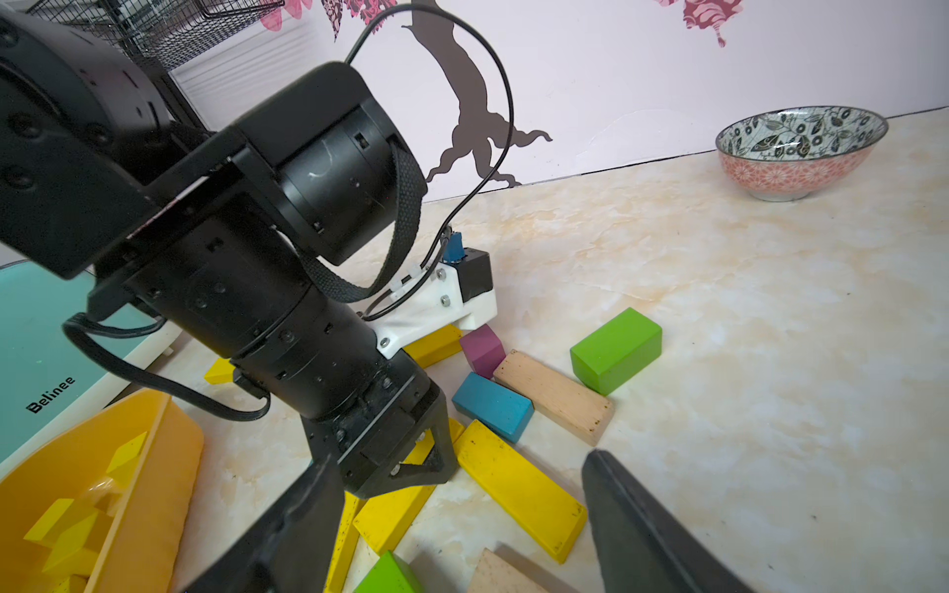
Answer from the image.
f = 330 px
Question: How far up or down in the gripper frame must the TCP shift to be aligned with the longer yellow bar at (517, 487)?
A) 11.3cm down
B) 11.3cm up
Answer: A) 11.3cm down

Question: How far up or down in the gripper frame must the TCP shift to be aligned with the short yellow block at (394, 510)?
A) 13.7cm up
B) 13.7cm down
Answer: B) 13.7cm down

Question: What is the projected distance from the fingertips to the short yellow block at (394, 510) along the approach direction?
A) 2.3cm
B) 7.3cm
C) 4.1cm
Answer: B) 7.3cm

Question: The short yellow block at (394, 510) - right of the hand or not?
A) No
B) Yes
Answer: A) No

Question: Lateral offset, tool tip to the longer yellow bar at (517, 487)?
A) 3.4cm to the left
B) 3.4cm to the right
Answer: B) 3.4cm to the right

